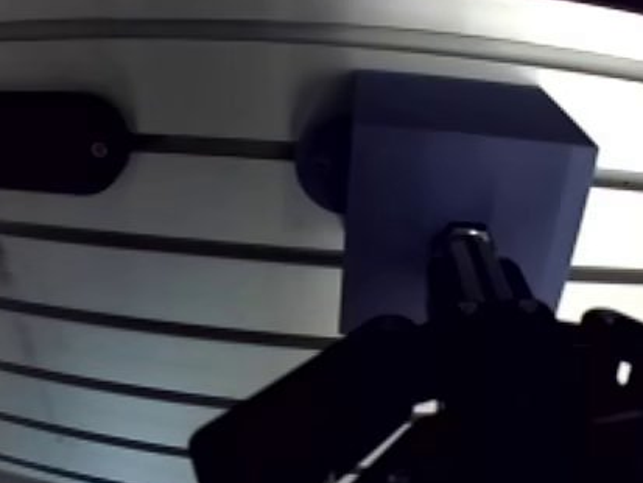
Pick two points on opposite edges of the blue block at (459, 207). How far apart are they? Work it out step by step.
Physical size ≈ 7.2 cm
Edges: (348, 200), (581, 215)
Apparent size = √((581 − 348)² + (215 − 200)²) = 233 px
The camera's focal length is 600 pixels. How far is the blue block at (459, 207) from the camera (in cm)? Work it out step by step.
Depth = focal length × physical size ÷ apparent size = 600 × 7.2 ÷ 233 = 18.5 cm
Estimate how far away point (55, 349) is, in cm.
30.0
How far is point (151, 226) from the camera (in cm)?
26.3
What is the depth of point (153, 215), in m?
0.260
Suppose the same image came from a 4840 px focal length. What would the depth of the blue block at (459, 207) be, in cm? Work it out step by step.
Depth = focal length × physical size ÷ apparent size = 4840 × 7.2 ÷ 233 = 149.6 cm
